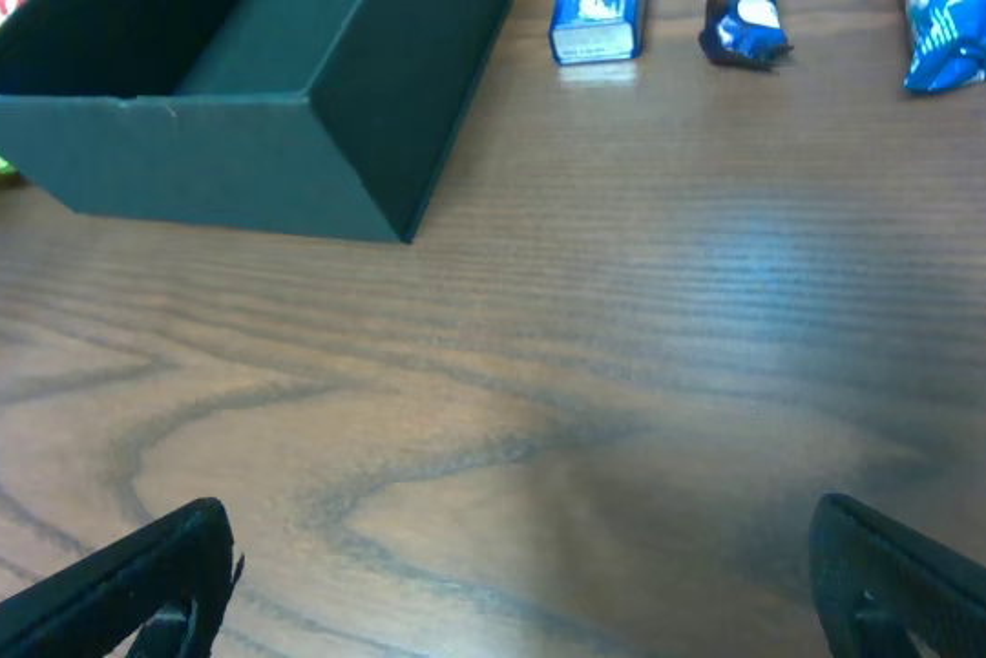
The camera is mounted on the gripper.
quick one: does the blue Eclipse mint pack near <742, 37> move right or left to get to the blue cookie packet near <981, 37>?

right

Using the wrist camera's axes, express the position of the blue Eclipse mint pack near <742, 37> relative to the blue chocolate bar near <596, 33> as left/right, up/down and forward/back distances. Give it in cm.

5.4 cm to the right, 1.5 cm down, 2.8 cm back

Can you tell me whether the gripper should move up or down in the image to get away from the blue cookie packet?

down

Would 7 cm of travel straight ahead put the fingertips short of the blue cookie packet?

yes

